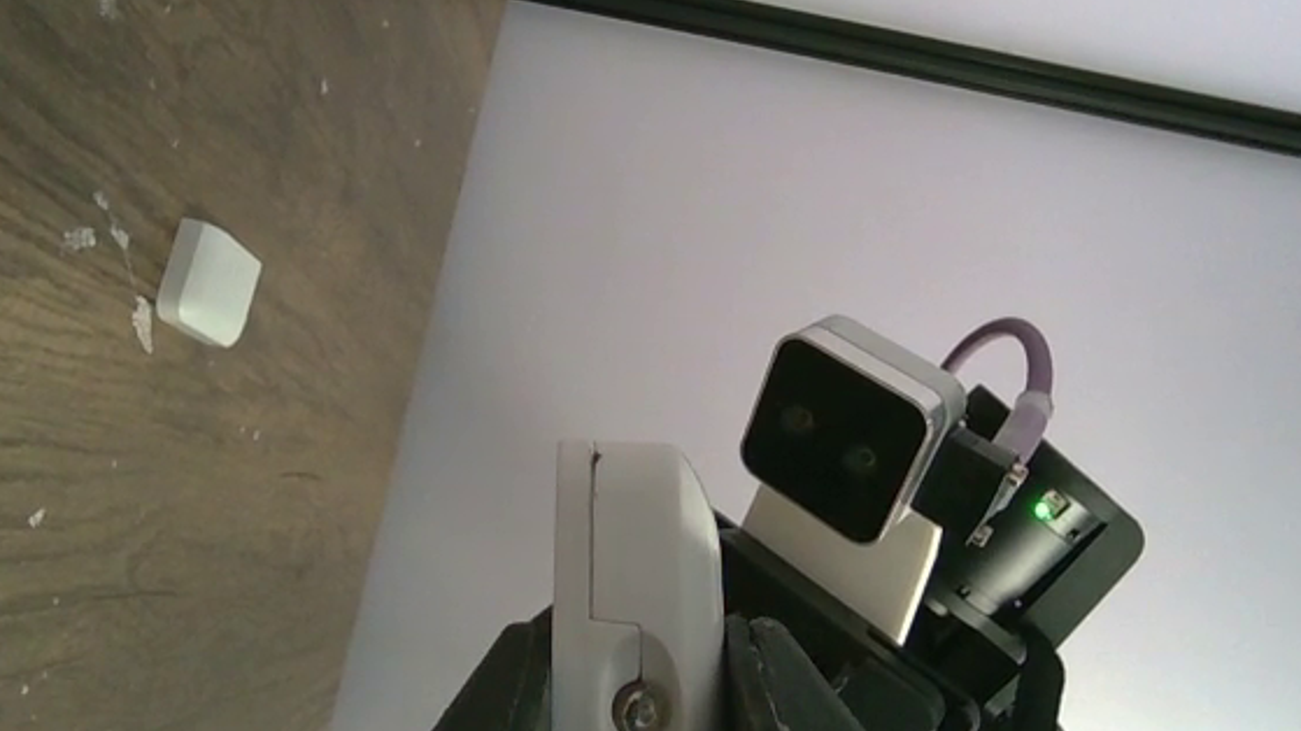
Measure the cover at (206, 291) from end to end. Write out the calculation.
Physical size ≈ 4.0 cm
Endpoints: (191, 336), (226, 233)
Size in pixels = sqrt((226 - 191)^2 + (336 - 233)^2) = 109 px
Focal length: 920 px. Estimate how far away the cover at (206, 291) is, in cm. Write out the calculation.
Distance = focal length * physical size / size in pixels = 920 * 4.0 / 109 = 33.8 cm
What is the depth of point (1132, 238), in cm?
83.1
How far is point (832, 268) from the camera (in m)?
0.81
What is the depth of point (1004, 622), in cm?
29.2
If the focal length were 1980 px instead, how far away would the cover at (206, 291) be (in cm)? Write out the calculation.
Distance = focal length * physical size / size in pixels = 1980 * 4.0 / 109 = 72.7 cm
